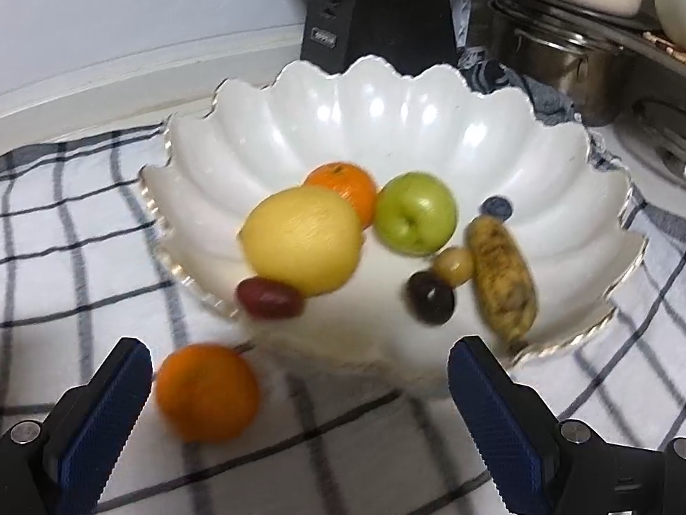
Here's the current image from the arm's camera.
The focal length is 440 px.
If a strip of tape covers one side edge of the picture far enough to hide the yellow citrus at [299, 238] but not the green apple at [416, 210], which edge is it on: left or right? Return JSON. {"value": "left"}
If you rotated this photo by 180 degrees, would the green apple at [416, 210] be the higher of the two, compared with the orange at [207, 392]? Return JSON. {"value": "no"}
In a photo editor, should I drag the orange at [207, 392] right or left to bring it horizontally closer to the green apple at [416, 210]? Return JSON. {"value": "right"}
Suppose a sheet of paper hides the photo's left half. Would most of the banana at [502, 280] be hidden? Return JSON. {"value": "no"}
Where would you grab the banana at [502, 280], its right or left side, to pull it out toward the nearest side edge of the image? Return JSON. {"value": "right"}
